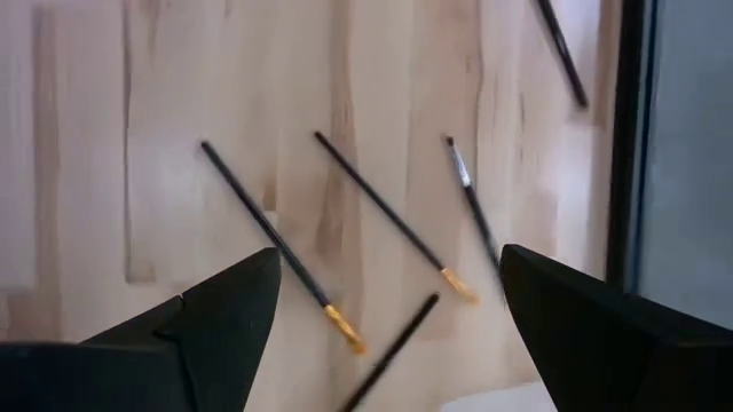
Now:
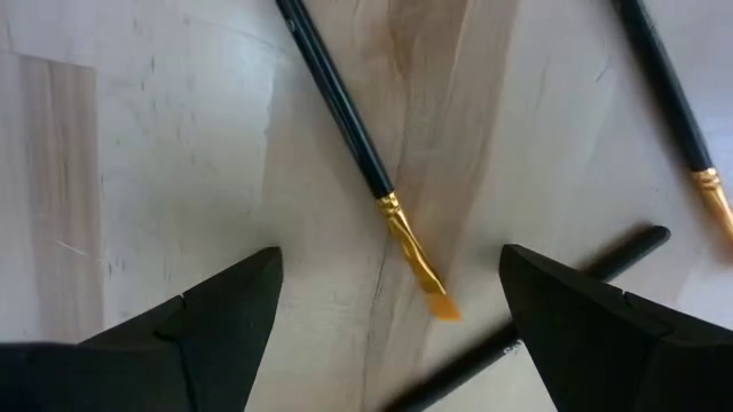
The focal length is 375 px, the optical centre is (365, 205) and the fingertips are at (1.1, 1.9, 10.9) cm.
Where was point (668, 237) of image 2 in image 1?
[439, 297]
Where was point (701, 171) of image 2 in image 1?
[442, 270]
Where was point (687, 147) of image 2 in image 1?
[434, 262]
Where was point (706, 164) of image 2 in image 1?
[443, 267]
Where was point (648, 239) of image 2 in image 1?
[433, 300]
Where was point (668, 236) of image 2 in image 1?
[439, 297]
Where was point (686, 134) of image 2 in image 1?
[432, 258]
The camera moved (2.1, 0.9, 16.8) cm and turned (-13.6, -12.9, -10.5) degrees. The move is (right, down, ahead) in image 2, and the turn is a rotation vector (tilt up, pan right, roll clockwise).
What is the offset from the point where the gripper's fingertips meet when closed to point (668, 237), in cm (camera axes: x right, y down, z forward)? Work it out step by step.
Match in image 1: (439, 297)
Lens distortion: small
With the camera's turn undone = (439, 297) rotated by (13.6, 12.9, 10.5) degrees = (517, 230)
Disparity in x = 517 - 668 = -151 px
Pixels from centre = 517 - 365 = 152 px
Depth = (focal length * move right - pixels from centre * move ahead) / disparity = (375 * 2.1 - 152 * 16.8) / (-151) = (787.5 - 2553.6) / (-151) = -1766.1 / (-151) = 11.7 cm
Right of the camera = (x - centre x) * depth / focal length = (668 - 365) * 11.7 / 375 = 9.5 cm
Down from the camera = (y - centre y) * depth / focal length = (237 - 205) * 11.7 / 375 = 1.0 cm
From the fingertips = (right, down, depth) - fingertips = (9.5, 1.0, 11.7) - (1.1, 1.9, 10.9) = (8.4, -0.9, 0.8) cm
Between the fingers? no
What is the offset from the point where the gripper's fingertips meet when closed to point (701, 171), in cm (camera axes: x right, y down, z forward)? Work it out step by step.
Match in image 1: (442, 270)
Lens distortion: small
With the camera's turn undone = (442, 270) rotated by (13.6, 12.9, 10.5) degrees = (528, 204)
Disparity in x = 528 - 701 = -173 px
Pixels from centre = 528 - 365 = 163 px
Depth = (focal length * move right - pixels from centre * move ahead) / disparity = (375 * 2.1 - 163 * 16.8) / (-173) = (787.5 - 2738.4) / (-173) = -1950.9 / (-173) = 11.3 cm
Right of the camera: about 10.3 cm
Down from the camera: about -1.1 cm
From the fingertips = (right, down, depth) - fingertips = (10.3, -1.1, 11.3) - (1.1, 1.9, 10.9) = (9.2, -3.0, 0.4) cm
Between the fingers? no
